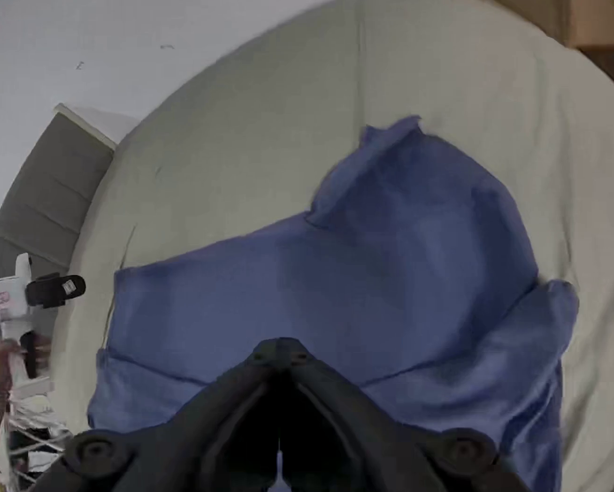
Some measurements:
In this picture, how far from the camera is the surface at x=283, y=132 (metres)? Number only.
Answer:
0.379
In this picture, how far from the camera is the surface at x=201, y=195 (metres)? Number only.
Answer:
0.416
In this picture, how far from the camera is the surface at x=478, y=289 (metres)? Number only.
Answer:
0.189
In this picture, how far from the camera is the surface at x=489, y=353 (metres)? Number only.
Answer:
0.167
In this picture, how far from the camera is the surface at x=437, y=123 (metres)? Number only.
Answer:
0.263
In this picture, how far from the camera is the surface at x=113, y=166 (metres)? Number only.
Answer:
0.867
